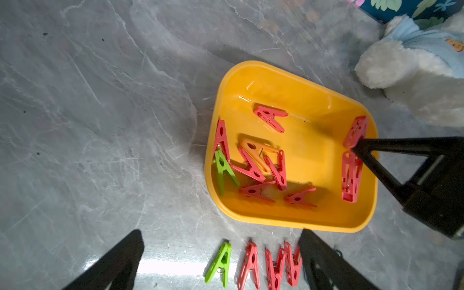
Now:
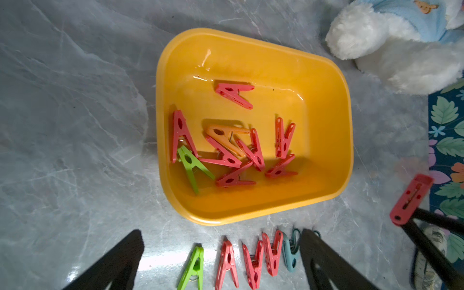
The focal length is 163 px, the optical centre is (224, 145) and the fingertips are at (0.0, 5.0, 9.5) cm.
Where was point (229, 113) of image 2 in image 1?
[262, 132]
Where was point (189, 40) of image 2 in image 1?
[245, 68]
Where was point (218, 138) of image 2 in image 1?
[250, 151]
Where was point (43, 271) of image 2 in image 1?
[107, 237]
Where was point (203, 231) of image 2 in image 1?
[231, 229]
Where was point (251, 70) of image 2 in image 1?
[288, 100]
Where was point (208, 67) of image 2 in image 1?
[252, 91]
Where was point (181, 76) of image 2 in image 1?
[230, 95]
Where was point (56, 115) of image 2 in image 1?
[132, 115]
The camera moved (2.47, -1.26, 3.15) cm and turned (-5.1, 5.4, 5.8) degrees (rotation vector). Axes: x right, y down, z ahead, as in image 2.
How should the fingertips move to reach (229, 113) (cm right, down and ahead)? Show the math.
Match in image 1: (262, 132)
Lens distortion: small
With the camera's turn undone = (262, 132) rotated by (5.1, -5.4, -5.8) degrees = (244, 115)
Disparity in x = 244 − 229 = 15 px
Pixels from centre = 244 − 224 = 20 px
Depth = (focal length × move right − pixels from centre × move ahead) / disparity = (163 × 2.47 − 20 × 3.15) / 15 = (402.61 − 63) / 15 = 339.61 / 15 = 22.6 cm
Right of the camera ≈ 0.6 cm
Down from the camera ≈ -4.2 cm
From the fingertips = (right, down, depth) − fingertips = (0.6, -4.2, 22.6) − (0.0, 5.0, 9.5) = (0.6, -9.2, 13.1) cm
If I closed now, would that point be between the fingertips? no
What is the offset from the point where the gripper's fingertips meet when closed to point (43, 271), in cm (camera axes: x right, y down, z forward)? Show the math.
Match in image 1: (107, 237)
Lens distortion: small
With the camera's turn undone = (107, 237) rotated by (5.1, -5.4, -5.8) degrees = (98, 237)
Disparity in x = 98 − 43 = 55 px
Pixels from centre = 98 − 224 = -126 px
Depth = (focal length × move right − pixels from centre × move ahead) / disparity = (163 × 2.47 − (-126) × 3.15) / 55 = (402.61 − (-396.9)) / 55 = 799.51 / 55 = 14.5 cm
Right of the camera ≈ -16.3 cm
Down from the camera ≈ 10.7 cm
From the fingertips = (right, down, depth) − fingertips = (-16.3, 10.7, 14.5) − (0.0, 5.0, 9.5) = (-16.3, 5.7, 5.0) cm
If I closed now, would that point be between the fingertips? no
